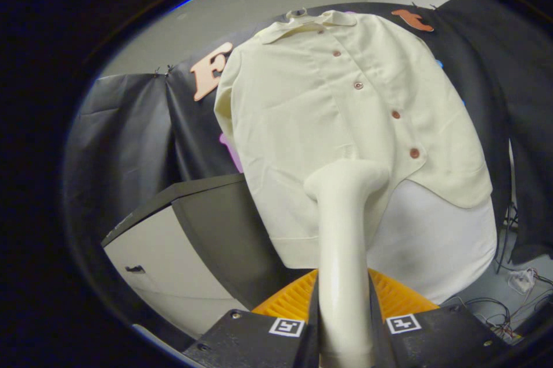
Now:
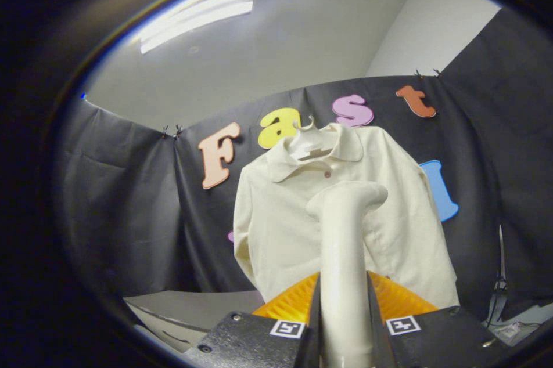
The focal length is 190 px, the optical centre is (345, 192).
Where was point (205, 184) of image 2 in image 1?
[197, 97]
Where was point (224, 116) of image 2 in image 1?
[216, 44]
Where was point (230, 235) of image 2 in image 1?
[221, 137]
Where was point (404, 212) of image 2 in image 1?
[403, 62]
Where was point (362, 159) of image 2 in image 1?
[356, 25]
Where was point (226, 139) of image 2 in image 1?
[219, 55]
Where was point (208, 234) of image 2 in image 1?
[198, 142]
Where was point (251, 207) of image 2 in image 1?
[240, 68]
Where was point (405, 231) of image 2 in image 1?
[406, 77]
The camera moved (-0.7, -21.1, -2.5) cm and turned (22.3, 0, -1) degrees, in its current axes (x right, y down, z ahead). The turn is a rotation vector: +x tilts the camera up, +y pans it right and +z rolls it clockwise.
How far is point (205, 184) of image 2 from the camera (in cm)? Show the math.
Same point in image 1: (197, 97)
Lens distortion: too large to triangulate
Depth by eye ≈ 71.2 cm
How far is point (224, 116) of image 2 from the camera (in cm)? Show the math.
Same point in image 1: (216, 44)
Lens distortion: too large to triangulate
Depth by eye ≈ 83.6 cm
